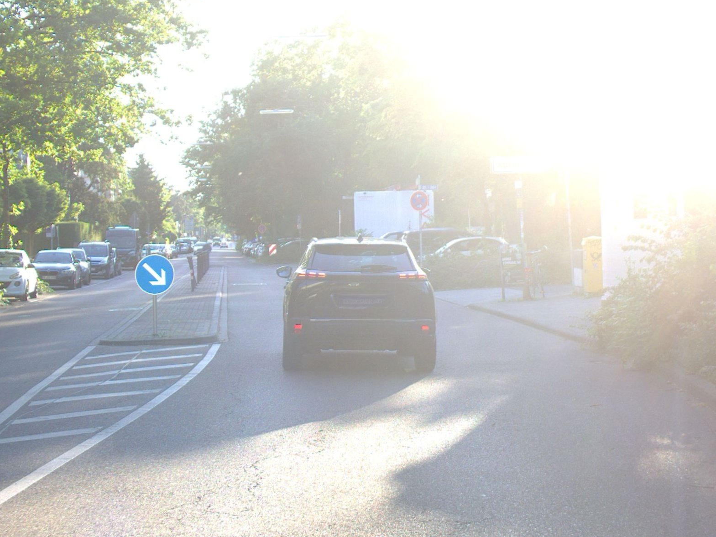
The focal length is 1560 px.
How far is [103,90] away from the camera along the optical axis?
37777 mm

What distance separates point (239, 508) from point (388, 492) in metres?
1.02

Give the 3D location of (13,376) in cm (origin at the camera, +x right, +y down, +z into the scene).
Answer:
(-393, 123, 1779)

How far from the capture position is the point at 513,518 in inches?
346

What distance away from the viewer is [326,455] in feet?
36.5

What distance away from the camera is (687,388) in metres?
16.3

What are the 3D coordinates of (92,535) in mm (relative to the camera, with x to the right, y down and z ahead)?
(-1386, 1385, 8162)

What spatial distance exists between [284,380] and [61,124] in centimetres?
2157

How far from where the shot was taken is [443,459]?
11.0 metres

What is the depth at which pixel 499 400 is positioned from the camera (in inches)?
586

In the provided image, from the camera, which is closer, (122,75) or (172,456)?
(172,456)

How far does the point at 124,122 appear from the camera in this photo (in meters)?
41.3

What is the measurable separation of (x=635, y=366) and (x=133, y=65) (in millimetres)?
22580

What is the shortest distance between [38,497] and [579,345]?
46.9 ft

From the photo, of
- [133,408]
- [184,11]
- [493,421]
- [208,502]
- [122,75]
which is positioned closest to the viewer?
[208,502]

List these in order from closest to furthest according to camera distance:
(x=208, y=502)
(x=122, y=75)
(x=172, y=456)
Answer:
(x=208, y=502)
(x=172, y=456)
(x=122, y=75)

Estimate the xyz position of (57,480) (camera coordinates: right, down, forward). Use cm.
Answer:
(-191, 134, 992)

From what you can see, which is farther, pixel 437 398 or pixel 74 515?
pixel 437 398

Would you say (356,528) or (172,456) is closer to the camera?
(356,528)

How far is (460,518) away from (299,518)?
2.96 feet

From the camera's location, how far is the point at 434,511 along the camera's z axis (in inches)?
351

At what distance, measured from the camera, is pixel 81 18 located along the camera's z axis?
3754cm

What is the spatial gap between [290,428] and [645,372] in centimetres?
688
